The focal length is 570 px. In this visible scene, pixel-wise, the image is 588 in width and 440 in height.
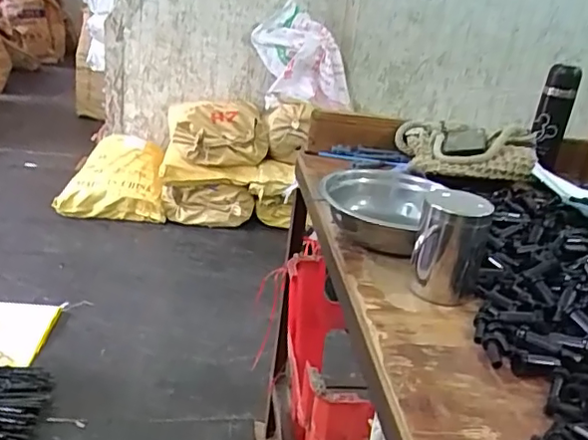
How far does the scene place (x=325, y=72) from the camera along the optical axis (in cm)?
232.4

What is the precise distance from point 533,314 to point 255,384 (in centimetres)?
101.9

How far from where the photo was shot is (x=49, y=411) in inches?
52.87

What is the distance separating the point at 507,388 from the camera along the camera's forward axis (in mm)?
538

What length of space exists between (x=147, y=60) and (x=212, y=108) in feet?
1.809

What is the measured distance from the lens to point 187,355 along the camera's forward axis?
161.7cm

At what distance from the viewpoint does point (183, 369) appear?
1556 mm

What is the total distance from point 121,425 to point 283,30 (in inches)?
71.20

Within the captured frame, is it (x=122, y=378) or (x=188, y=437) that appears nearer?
(x=188, y=437)

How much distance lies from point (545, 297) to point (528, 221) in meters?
0.223

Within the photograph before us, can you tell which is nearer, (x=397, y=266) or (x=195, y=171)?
(x=397, y=266)

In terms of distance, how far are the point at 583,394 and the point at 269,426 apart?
99.2cm

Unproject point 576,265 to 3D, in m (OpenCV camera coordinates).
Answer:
(0.365, 0.059, 0.732)

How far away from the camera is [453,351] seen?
1.901 feet

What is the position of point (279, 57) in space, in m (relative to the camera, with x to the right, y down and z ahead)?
(-0.065, -0.733, 2.550)

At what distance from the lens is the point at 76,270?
1928 mm

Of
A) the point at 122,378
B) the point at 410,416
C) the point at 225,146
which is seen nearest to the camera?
the point at 410,416

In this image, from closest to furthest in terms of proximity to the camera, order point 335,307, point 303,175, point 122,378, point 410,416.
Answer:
point 410,416
point 303,175
point 335,307
point 122,378

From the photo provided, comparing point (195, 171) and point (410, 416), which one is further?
point (195, 171)

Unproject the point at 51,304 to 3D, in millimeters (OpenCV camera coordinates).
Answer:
(-731, 254, 1706)

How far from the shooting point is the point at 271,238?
2.394 m

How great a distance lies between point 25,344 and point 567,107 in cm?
147.2

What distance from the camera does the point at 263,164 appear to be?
7.516 feet
